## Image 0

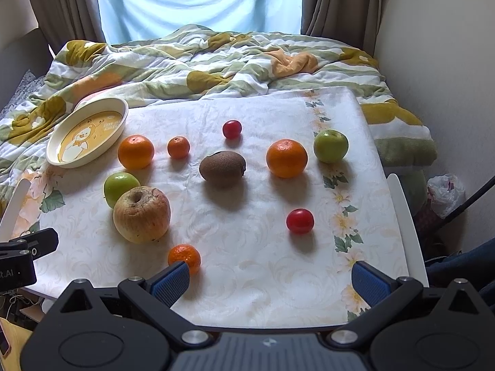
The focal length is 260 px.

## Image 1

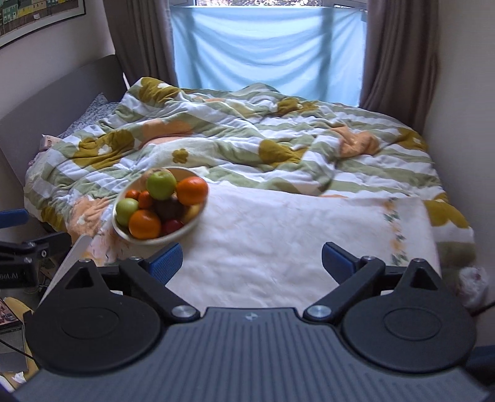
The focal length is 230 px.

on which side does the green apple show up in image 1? left
